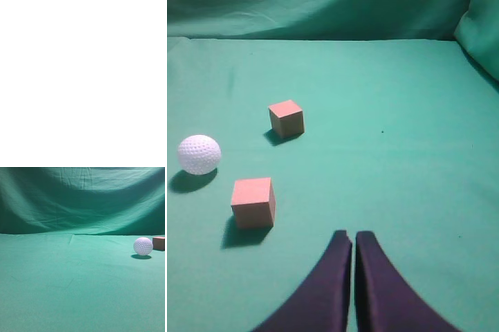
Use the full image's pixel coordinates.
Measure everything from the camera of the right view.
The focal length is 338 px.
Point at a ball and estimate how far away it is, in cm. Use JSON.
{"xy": [199, 154], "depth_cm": 32.6}
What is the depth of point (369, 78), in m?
0.542
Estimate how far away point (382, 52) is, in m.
0.628
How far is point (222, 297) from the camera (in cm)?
24.7
